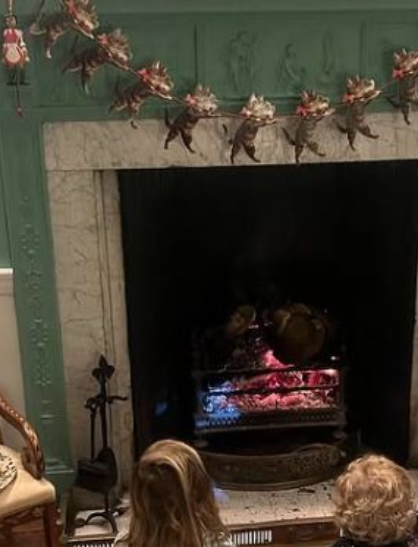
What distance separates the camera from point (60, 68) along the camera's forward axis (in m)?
2.80

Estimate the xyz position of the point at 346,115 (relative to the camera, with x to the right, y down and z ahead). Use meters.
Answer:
(0.49, -0.55, 2.92)

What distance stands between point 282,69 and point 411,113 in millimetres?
498

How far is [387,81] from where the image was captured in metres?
2.91

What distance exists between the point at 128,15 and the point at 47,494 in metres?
1.60

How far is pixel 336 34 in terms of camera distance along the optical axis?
112 inches

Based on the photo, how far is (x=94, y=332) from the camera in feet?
10.1

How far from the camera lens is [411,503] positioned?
2.00 m

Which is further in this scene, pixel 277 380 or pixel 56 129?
pixel 277 380

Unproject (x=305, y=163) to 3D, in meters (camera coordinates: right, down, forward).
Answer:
(0.35, -0.40, 3.02)

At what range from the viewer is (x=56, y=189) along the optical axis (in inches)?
115

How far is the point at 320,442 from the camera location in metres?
3.37

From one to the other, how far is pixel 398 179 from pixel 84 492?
1.73m

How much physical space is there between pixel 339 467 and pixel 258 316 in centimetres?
72

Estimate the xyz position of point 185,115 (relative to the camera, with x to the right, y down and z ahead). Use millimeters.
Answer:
(-81, -540, 2833)

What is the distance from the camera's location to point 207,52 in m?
2.82

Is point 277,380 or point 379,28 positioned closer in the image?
point 379,28

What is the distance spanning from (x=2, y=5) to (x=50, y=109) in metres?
0.37

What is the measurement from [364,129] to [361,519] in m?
1.45

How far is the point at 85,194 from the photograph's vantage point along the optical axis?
9.63 ft
